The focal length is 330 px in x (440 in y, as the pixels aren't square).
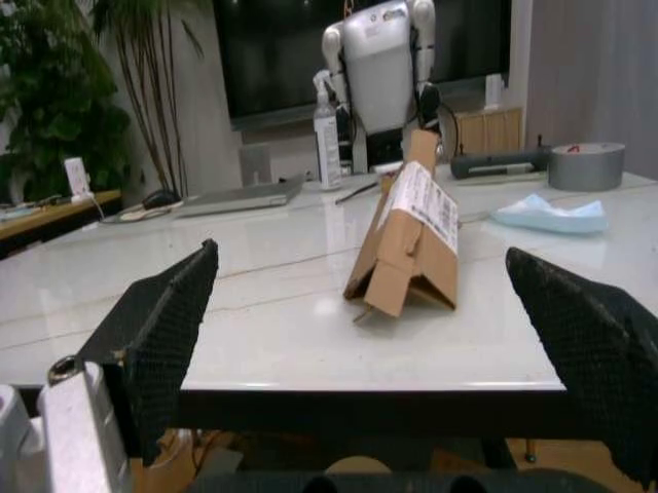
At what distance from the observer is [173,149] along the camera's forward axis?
2.762m

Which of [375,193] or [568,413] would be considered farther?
[375,193]

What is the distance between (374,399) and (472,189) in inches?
20.21

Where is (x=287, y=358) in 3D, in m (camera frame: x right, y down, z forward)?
(-0.035, 0.075, 0.299)

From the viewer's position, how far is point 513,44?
6.784ft

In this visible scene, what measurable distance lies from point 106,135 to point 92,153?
0.557 feet

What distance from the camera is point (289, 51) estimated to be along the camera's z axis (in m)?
2.351

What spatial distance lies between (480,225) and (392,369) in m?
0.306

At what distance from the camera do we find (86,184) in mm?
1684

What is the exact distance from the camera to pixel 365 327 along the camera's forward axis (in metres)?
0.321

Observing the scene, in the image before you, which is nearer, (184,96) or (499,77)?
(499,77)

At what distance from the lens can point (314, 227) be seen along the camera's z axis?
60.4 centimetres

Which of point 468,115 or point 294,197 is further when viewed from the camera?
point 468,115

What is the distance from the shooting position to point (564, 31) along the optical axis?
5.312ft

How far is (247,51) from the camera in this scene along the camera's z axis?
2.398 metres

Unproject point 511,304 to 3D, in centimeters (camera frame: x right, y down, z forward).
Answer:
(17.6, 4.1, 31.6)

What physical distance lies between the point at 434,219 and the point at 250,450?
3.722ft

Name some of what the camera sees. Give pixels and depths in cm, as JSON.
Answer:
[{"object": "flat pale packet", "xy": [545, 213], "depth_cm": 43.5}, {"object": "torn brown cardboard box", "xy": [406, 241], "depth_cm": 32.9}]
